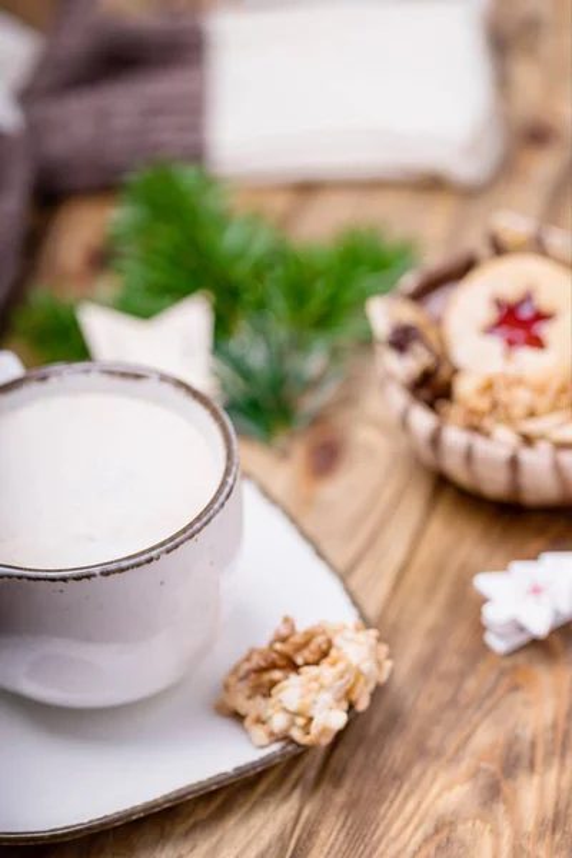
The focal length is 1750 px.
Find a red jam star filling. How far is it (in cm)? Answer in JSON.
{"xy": [519, 323], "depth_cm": 61.3}
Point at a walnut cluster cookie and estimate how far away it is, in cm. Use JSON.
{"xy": [305, 682], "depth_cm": 52.6}
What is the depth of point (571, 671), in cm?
56.0
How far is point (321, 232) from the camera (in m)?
0.779
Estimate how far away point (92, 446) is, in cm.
53.6
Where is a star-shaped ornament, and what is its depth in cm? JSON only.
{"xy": [156, 339], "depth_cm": 65.1}
